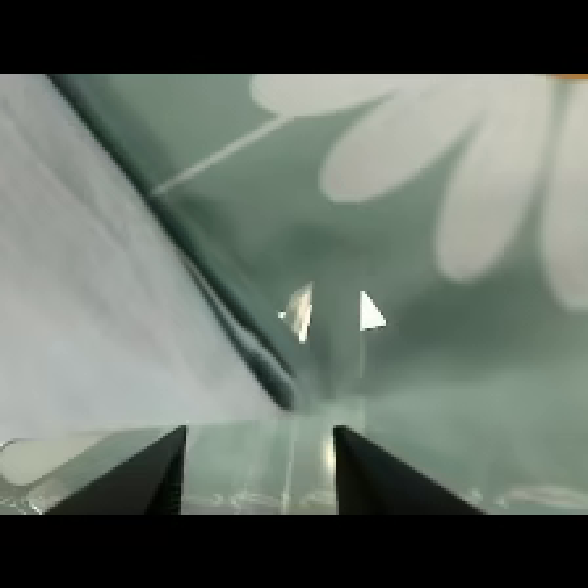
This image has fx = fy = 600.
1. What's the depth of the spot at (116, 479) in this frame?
14.8 cm
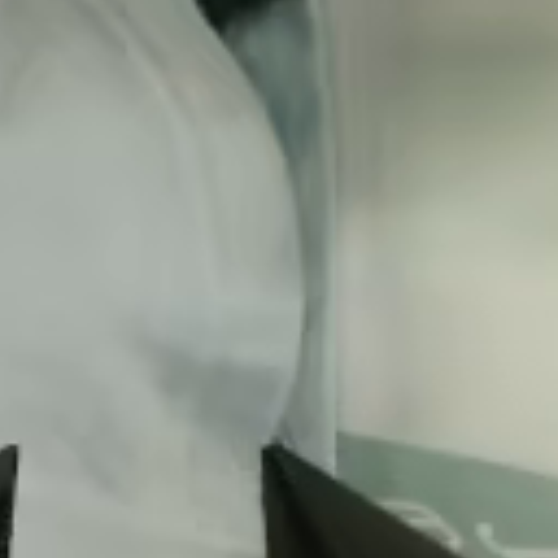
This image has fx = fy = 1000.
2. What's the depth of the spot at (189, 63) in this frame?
19.6 cm
